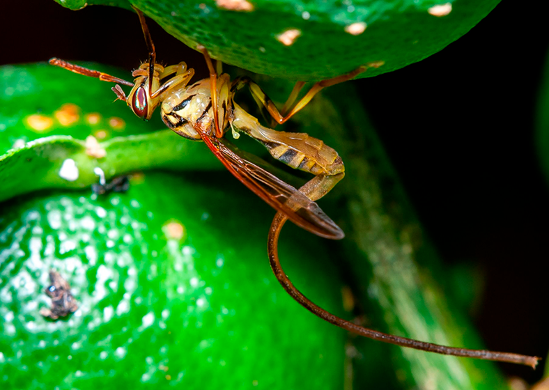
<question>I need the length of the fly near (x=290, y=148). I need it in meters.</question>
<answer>0.028</answer>
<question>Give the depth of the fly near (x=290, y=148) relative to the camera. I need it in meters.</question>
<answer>0.045</answer>
